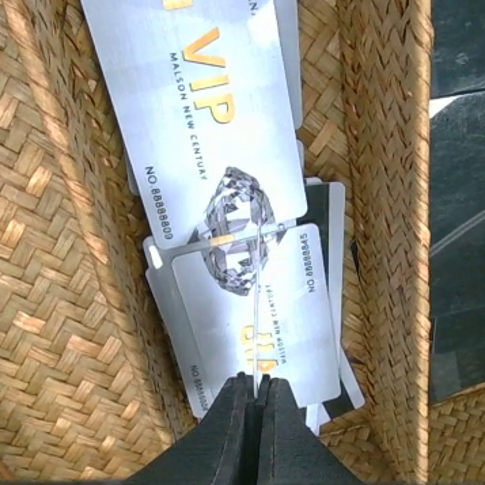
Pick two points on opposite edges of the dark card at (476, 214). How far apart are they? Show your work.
True size ≈ 8.5 cm
Endpoints: (475, 308), (478, 93)
Size in the image = sqrt((478 - 475)^2 + (308 - 93)^2) = 215 px
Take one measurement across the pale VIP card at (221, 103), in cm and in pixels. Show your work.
True size ≈ 5.4 cm
Endpoints: (118, 120), (287, 93)
Size in the image = sqrt((287 - 118)^2 + (120 - 93)^2) = 171 px
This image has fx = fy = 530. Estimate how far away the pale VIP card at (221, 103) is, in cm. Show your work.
Distance = focal length * true size / size in the image = 530 * 5.4 / 171 = 16.7 cm
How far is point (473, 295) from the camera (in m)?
0.221
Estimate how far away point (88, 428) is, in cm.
23.2
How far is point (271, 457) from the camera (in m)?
0.088
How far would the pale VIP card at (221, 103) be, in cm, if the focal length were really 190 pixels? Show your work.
Distance = focal length * true size / size in the image = 190 * 5.4 / 171 = 6.0 cm
